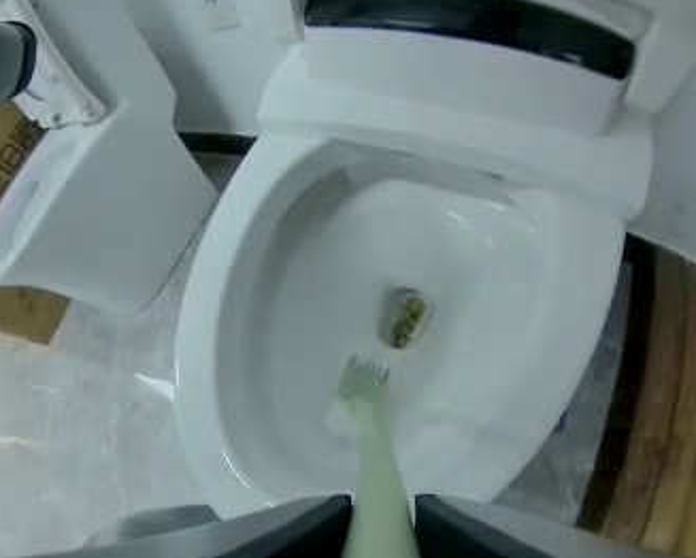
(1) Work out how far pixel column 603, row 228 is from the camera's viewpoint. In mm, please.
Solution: 252 millimetres
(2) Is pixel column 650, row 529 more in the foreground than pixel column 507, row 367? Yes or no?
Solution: no
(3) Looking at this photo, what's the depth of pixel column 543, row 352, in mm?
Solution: 222 millimetres
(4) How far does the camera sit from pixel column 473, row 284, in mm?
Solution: 412 millimetres
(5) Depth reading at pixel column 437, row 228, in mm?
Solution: 439 millimetres
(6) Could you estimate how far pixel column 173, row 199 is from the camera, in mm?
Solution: 824 millimetres
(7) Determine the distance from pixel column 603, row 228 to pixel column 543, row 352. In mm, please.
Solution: 140 millimetres
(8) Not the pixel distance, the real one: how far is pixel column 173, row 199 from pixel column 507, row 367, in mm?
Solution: 887 millimetres
